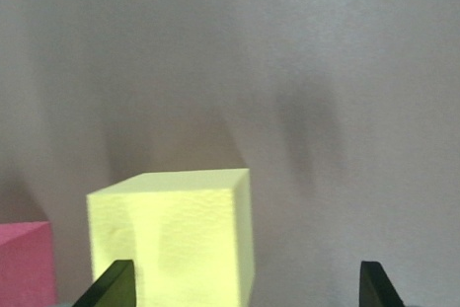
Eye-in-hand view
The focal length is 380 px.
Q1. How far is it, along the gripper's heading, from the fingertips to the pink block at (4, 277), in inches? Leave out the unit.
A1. 0.6

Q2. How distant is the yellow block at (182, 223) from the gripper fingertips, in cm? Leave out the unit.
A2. 4.0

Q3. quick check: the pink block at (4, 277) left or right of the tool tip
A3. left

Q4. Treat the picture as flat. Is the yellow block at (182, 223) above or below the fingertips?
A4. above

